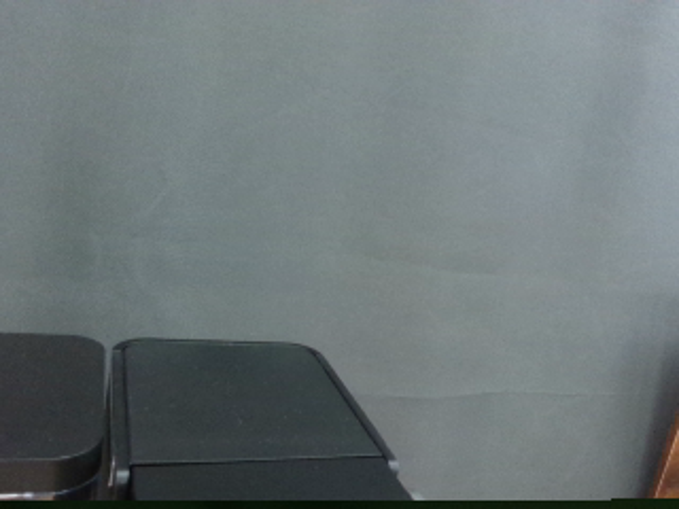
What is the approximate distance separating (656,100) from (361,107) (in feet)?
1.071

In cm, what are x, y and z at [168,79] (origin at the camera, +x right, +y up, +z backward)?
(-13.5, 13.0, -48.7)

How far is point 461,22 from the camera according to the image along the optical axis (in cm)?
57.9

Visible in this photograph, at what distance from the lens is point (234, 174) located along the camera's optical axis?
52.2 centimetres

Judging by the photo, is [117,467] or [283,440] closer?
[117,467]

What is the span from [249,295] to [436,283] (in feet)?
0.602

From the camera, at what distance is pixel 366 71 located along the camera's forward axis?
0.559m

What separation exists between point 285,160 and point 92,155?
0.150 m

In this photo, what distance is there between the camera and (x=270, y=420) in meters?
0.308

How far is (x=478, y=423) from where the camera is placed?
0.674m

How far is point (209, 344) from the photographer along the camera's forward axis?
37.6cm

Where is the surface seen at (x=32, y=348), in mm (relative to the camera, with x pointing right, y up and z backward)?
(-159, -48, -329)

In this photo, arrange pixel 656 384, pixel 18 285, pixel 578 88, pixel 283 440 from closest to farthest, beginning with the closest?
pixel 283 440 < pixel 18 285 < pixel 578 88 < pixel 656 384

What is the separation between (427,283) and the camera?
61.9 centimetres

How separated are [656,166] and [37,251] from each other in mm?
599

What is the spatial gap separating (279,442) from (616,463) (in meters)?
0.602

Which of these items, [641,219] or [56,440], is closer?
[56,440]

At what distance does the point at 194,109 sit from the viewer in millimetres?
498

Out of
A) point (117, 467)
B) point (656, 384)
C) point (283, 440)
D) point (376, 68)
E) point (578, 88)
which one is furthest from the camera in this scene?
point (656, 384)

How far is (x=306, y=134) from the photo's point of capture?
0.548 meters

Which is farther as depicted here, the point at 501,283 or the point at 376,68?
the point at 501,283

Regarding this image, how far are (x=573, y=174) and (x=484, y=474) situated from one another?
325 millimetres

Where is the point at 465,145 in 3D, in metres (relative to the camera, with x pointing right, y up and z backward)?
(0.108, 0.101, -0.606)
